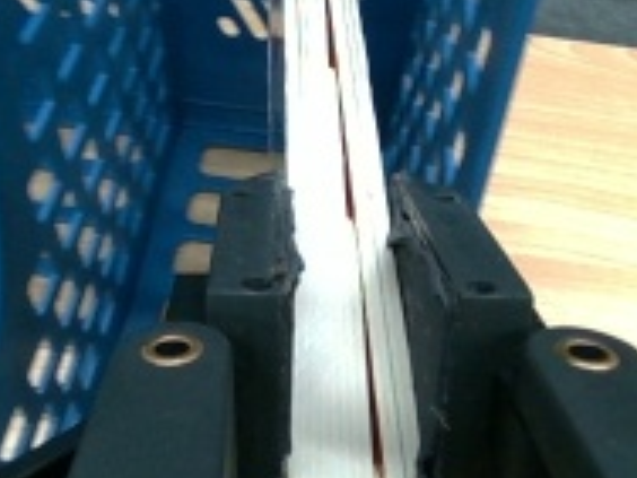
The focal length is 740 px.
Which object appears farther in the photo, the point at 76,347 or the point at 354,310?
the point at 76,347

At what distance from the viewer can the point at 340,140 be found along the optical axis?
0.421 feet

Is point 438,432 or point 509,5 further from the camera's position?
point 509,5

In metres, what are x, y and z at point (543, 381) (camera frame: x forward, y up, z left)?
(0.070, -0.013, -0.021)

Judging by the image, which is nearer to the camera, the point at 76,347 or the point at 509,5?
the point at 509,5

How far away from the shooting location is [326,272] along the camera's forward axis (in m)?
0.099

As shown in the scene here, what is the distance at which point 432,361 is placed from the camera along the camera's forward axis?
0.082 m

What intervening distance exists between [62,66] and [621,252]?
8.41 inches

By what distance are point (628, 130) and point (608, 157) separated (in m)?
0.021

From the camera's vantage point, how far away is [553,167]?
30.2 cm

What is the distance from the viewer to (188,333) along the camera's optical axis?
7.4 centimetres

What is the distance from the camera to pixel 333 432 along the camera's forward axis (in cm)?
8.4

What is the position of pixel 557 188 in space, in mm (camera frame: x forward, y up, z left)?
(295, 20, -94)

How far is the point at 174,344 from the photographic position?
0.074 meters

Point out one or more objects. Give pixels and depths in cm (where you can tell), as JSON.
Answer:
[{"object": "rack", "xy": [432, 62]}, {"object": "thin pale book", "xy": [330, 62]}, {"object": "perforated walls", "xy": [18, 28], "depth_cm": 12.5}]

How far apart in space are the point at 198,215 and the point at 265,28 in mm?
72

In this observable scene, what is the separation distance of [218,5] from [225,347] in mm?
196

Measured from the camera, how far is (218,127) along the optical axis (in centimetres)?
29.0
